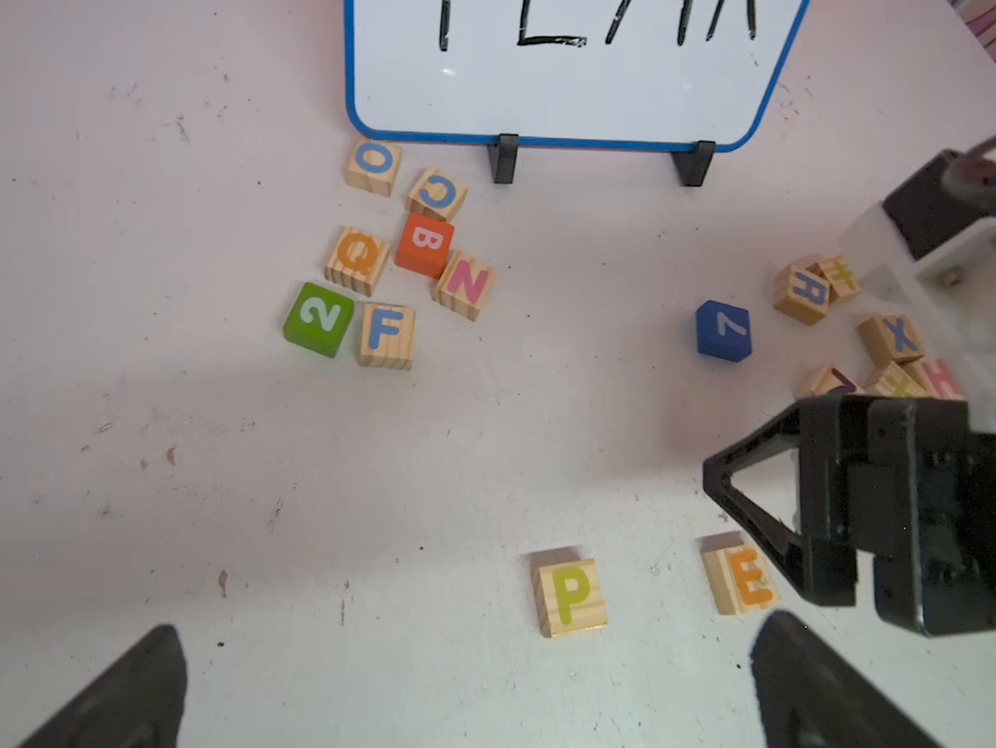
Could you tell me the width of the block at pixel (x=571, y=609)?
Roughly 3.2 cm
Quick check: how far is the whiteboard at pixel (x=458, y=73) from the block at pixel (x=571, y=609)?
Roughly 29.4 cm
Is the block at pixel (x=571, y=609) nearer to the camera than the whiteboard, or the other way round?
The block
